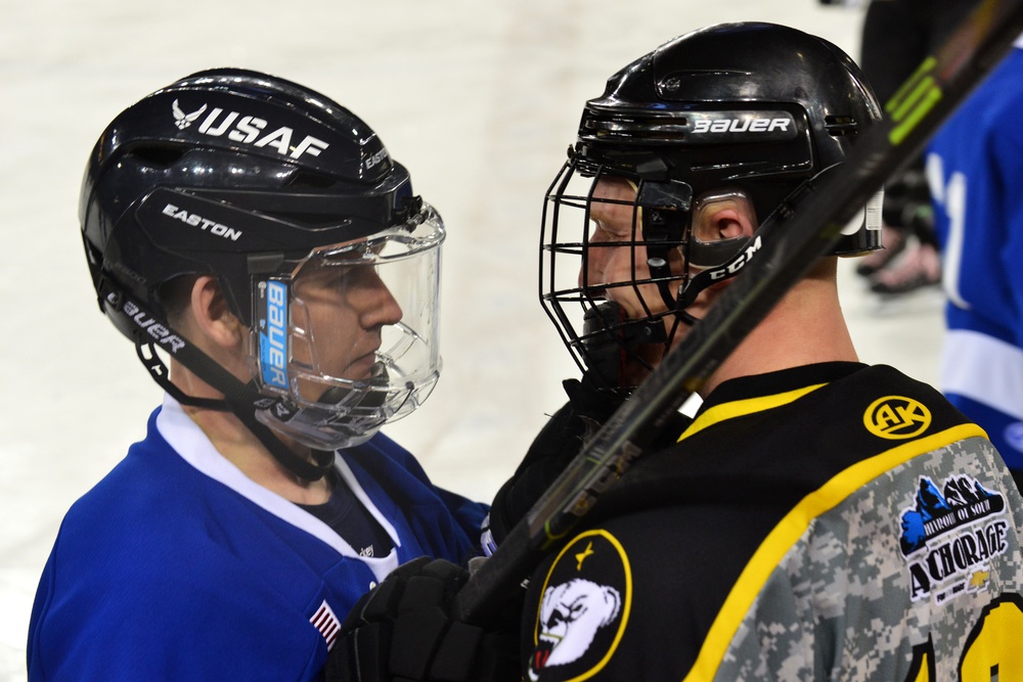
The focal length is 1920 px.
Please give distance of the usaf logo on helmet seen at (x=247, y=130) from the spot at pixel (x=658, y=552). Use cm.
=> 49.6cm
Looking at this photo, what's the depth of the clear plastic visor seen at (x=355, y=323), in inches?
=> 62.7in
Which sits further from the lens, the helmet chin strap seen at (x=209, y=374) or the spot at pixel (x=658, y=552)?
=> the helmet chin strap seen at (x=209, y=374)
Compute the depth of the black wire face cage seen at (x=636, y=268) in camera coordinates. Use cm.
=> 148.9cm
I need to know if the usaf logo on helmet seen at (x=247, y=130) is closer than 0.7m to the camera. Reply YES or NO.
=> NO
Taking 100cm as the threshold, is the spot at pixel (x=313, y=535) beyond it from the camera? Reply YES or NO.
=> YES
